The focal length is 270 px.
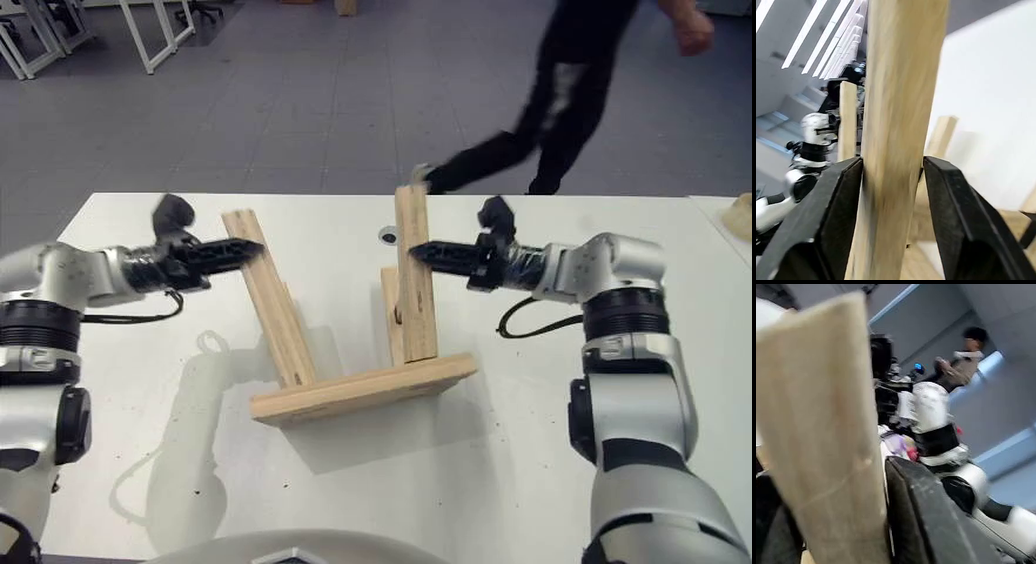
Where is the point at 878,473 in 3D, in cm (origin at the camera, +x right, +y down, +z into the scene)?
(-0.4, 1.2, 6.5)

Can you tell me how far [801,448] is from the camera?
0.185 ft

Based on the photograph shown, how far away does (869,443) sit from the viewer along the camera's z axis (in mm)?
59

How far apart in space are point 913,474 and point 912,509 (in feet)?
0.04

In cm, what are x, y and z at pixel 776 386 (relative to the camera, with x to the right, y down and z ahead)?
(-2.4, -0.7, 5.2)

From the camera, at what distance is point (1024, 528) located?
1.273ft

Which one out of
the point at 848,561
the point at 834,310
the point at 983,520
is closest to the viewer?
the point at 834,310

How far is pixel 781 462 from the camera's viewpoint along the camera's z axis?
5.7 centimetres

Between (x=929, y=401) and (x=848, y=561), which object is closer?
(x=848, y=561)

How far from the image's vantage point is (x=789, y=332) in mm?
50

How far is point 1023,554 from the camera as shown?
0.38m

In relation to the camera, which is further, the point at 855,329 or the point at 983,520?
the point at 983,520

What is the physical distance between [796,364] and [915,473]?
4.1cm

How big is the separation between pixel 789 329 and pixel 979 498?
1.240 feet

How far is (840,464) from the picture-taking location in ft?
0.19

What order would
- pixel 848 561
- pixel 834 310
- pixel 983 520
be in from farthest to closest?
pixel 983 520
pixel 848 561
pixel 834 310

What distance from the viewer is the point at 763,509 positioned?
58 mm

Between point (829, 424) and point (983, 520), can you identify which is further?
point (983, 520)

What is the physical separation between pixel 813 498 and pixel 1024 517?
403 millimetres

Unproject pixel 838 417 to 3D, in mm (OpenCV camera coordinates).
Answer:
(-12, -1, 56)

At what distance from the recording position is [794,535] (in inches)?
2.61

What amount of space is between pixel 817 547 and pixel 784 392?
4.3 cm
